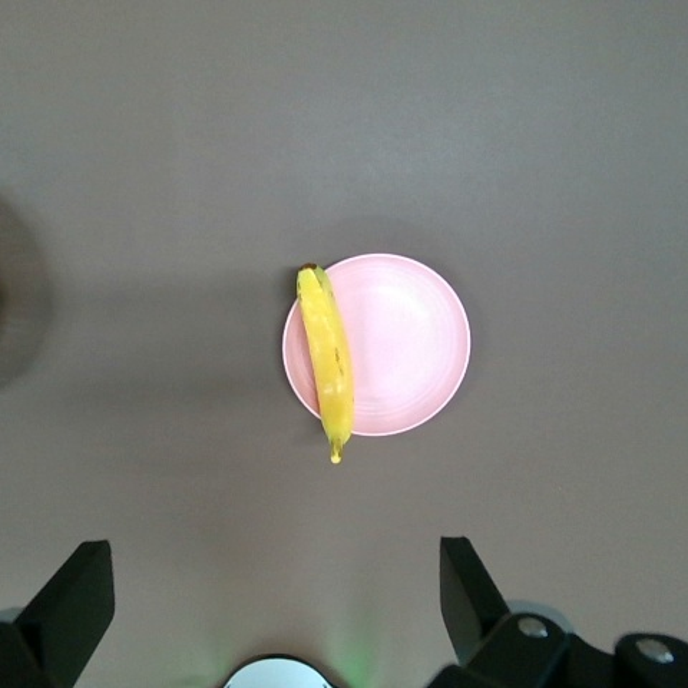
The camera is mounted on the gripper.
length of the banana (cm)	18
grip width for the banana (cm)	4
